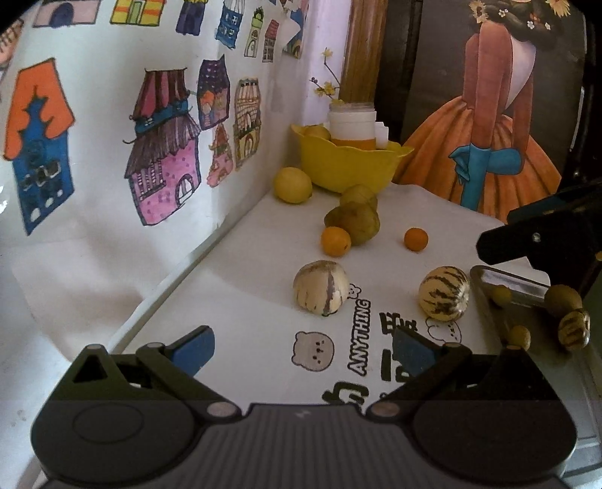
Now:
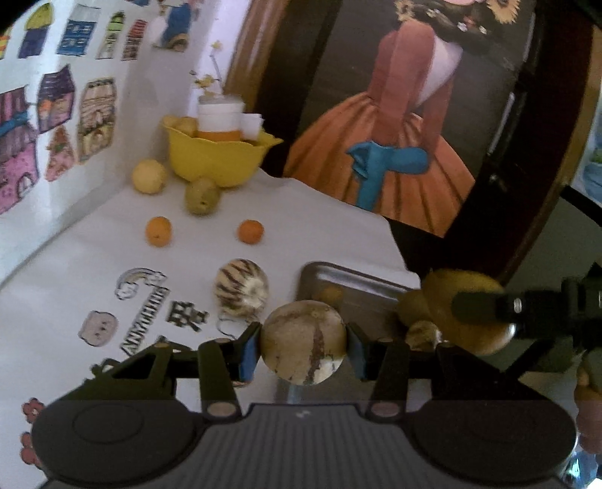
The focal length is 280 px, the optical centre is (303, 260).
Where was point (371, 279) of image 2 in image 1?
[519, 279]
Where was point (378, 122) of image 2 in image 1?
[474, 125]
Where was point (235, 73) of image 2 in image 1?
[347, 81]
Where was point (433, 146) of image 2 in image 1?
[524, 146]
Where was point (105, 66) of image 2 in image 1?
[250, 65]
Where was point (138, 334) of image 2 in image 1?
[361, 351]
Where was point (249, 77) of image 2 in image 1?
[364, 85]
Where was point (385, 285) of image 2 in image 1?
[530, 284]
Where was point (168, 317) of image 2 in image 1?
[383, 330]
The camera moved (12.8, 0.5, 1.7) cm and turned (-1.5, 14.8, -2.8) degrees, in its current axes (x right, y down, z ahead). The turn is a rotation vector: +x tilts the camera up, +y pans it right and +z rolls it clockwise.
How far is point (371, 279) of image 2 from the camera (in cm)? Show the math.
In image 1: (519, 279)
Lens distortion: too large to triangulate
Depth ≈ 36.0 cm
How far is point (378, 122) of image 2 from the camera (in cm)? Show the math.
In image 1: (474, 125)
Lens distortion: too large to triangulate
Depth ≈ 71.3 cm
